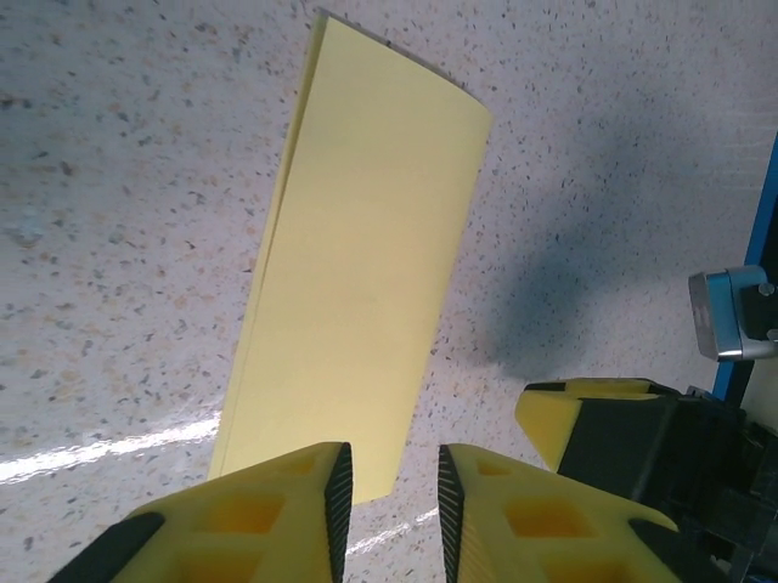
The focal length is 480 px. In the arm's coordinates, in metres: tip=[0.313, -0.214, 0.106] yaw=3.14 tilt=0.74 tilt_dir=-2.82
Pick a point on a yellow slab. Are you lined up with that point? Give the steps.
Yellow slab: at (387, 140)
Spot straight below the gripper: (216, 335)
Offset right in the image ≈ 0.075 m
Offset up in the image ≈ 0.067 m
Image right, in the arm's axes = (cos(yaw), sin(yaw)) = (cos(3.14), sin(3.14)) = (-1.000, 0.002)
Image up, in the arm's axes = (-sin(yaw), cos(yaw)) = (-0.002, -1.000)
Move = offset right × image right + offset up × image up = 0.075 × (-1.000, 0.002) + 0.067 × (-0.002, -1.000) = (-0.075, -0.067) m
Goal = tip + move = (0.313, -0.214) + (-0.075, -0.067) = (0.238, -0.281) m
Length of the move = √((-0.075)² + (-0.067)²) = 0.101 m
Lined up (within 0.02 m)? 0.101 ≥ 0.02, so no
